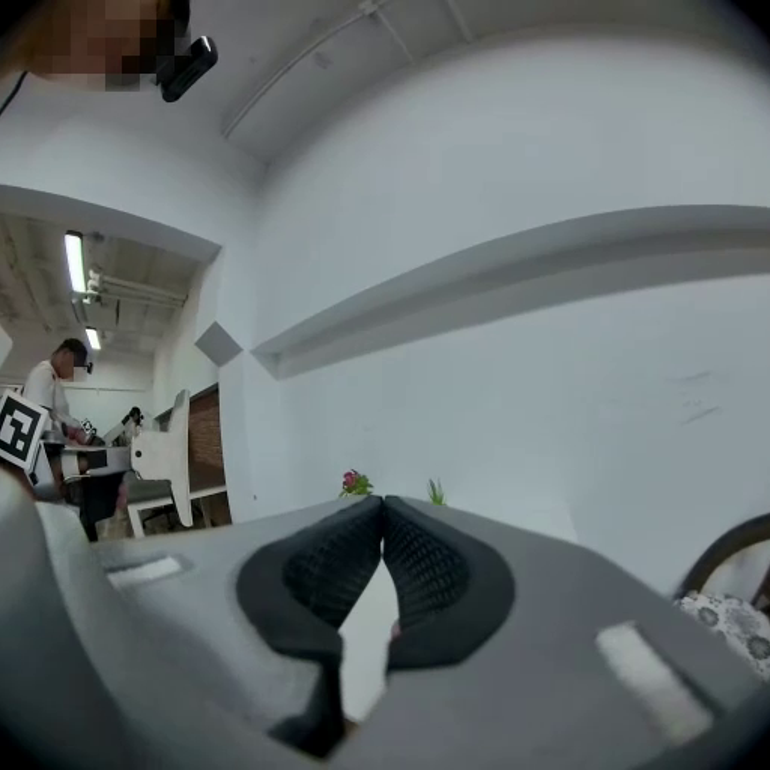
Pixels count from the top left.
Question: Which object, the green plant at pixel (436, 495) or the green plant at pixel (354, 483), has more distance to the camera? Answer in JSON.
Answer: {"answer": "green plant at pixel (354, 483)"}

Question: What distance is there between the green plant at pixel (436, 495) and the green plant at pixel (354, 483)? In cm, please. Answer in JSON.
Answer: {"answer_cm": 28.3}

